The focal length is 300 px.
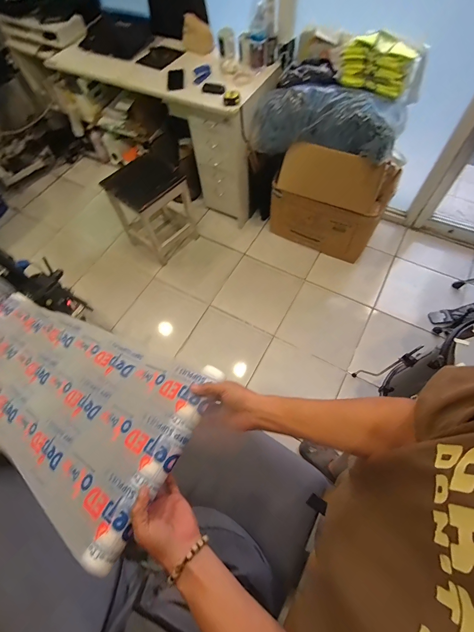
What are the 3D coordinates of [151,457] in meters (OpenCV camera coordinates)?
(-0.137, 0.228, 0.481)

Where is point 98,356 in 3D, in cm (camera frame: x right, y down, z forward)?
(-32.3, 9.5, 69.6)

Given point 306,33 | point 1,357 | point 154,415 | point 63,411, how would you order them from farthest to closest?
1. point 306,33
2. point 1,357
3. point 63,411
4. point 154,415

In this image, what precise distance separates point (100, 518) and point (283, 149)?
1468mm

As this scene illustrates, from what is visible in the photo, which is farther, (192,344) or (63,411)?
(192,344)

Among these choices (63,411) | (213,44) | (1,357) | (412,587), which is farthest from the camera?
(213,44)

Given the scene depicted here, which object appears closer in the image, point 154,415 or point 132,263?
point 154,415

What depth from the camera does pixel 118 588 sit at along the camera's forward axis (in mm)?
773

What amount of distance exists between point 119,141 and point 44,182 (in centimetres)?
61.5

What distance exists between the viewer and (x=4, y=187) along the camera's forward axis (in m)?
1.914

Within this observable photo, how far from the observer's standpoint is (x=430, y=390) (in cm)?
38.4

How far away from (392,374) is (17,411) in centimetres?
116.7

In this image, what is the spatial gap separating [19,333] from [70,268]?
831mm

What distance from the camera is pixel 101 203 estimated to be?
1766 mm

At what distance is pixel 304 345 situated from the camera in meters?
1.503

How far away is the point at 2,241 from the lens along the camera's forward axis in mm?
1855

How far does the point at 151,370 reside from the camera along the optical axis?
62.5 cm

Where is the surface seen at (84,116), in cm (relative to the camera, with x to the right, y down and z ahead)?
(-94.1, -123.1, 183.3)

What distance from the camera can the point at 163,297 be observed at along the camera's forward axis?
163.5 cm

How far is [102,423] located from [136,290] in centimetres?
117.8

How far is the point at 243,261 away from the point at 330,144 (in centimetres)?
69.4

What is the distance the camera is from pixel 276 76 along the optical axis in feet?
4.195

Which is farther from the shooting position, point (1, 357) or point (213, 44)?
point (213, 44)
